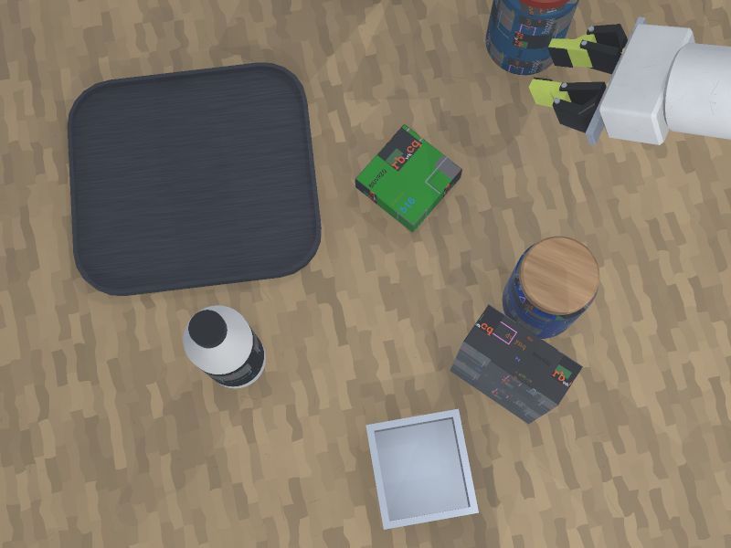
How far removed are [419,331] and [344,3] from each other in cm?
36.6

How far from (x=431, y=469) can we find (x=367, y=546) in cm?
9.3

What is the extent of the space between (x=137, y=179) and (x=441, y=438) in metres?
0.405

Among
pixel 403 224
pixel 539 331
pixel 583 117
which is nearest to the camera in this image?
pixel 583 117

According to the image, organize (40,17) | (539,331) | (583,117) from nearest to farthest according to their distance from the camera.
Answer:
1. (583,117)
2. (539,331)
3. (40,17)

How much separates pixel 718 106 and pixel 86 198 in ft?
2.024

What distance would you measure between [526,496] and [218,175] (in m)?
0.441

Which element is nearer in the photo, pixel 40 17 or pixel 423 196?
pixel 423 196

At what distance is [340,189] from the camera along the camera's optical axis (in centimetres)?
99.9

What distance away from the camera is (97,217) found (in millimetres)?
994

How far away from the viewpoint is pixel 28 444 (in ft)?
3.095

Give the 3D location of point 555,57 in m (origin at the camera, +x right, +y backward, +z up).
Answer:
(0.157, -0.812, 0.180)

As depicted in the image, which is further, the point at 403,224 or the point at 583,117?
the point at 403,224

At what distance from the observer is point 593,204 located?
990 mm

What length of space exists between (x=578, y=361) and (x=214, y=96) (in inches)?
18.15

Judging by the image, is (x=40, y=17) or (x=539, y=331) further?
(x=40, y=17)

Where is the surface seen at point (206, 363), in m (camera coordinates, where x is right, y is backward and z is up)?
(-0.136, -0.834, -0.077)

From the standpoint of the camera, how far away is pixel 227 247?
98.4 cm

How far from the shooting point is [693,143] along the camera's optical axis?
1.004 m

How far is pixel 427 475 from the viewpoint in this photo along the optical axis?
36.47 inches

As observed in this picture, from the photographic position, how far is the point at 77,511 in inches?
36.52

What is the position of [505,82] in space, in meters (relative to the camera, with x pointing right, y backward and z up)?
(0.147, -1.024, 0.200)

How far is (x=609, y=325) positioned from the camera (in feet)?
3.151
